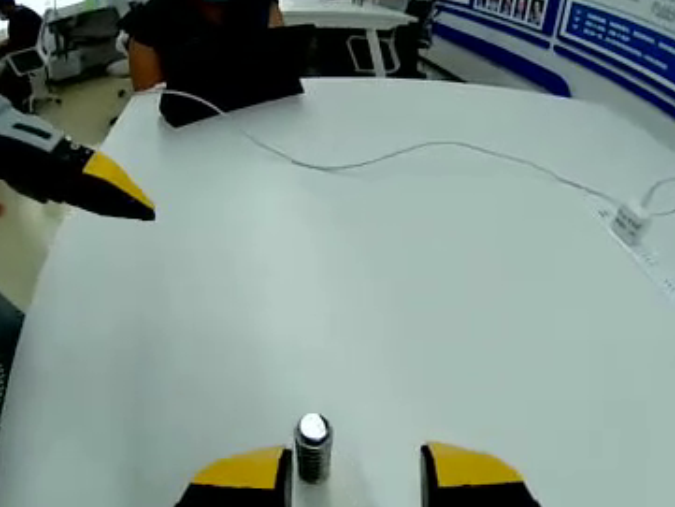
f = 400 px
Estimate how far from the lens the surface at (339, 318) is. approx. 25.9cm
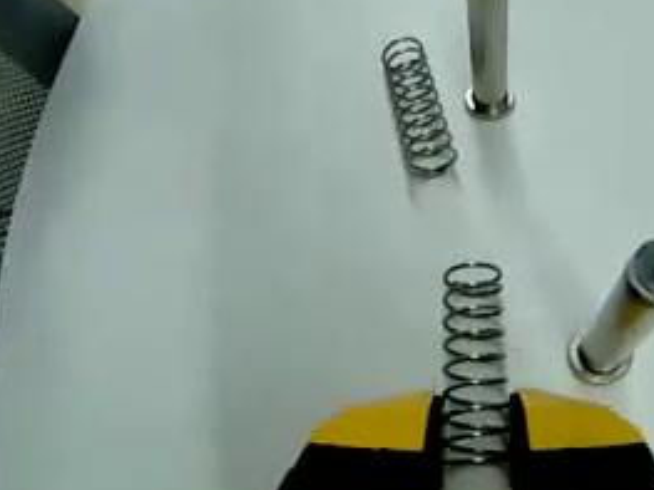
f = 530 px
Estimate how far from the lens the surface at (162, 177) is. approx. 18.9cm
